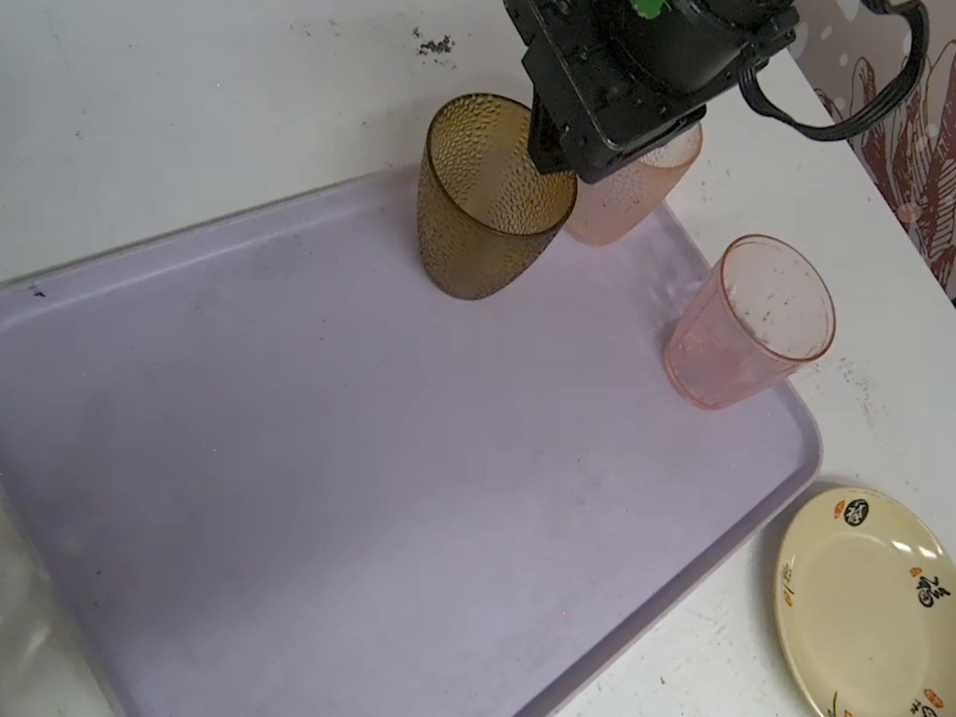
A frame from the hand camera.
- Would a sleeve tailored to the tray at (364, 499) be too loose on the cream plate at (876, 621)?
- yes
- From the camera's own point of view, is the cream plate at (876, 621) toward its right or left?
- right
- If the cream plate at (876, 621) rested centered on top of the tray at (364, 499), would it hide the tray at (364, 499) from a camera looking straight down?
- no
